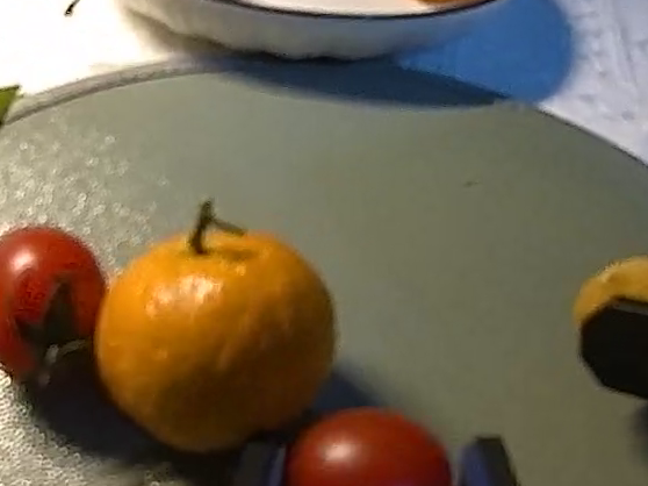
**Does moving the red cherry tomato located at (366, 478) a short way to the right in the image take it farther from the orange located at (217, 331)?**
yes

**Sorting the orange located at (217, 331) and the red cherry tomato located at (366, 478) by pixel x in descending order, which comes first, the red cherry tomato located at (366, 478) or the orange located at (217, 331)?**
the red cherry tomato

